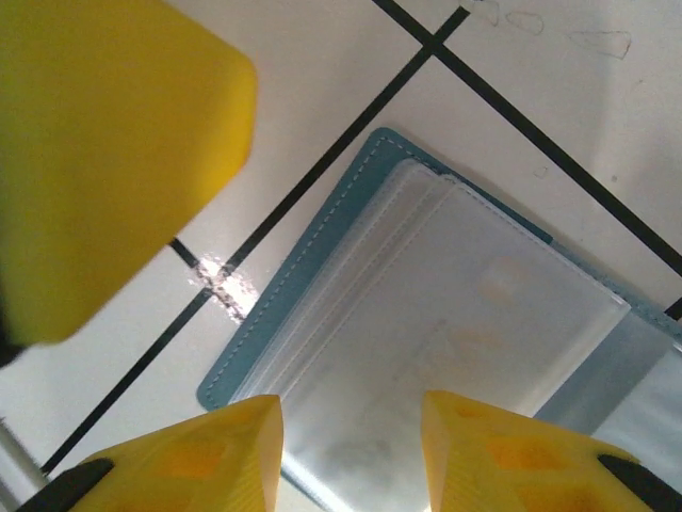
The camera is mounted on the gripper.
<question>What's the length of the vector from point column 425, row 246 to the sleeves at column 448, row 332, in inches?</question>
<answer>1.0 in.</answer>
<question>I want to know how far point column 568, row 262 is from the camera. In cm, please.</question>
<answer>11.1 cm.</answer>
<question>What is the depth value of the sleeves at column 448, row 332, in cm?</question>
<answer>11.5 cm.</answer>
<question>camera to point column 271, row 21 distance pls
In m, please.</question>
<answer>0.131 m.</answer>
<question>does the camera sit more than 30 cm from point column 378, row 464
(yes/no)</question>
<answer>No.</answer>
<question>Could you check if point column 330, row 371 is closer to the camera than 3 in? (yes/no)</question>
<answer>No.</answer>
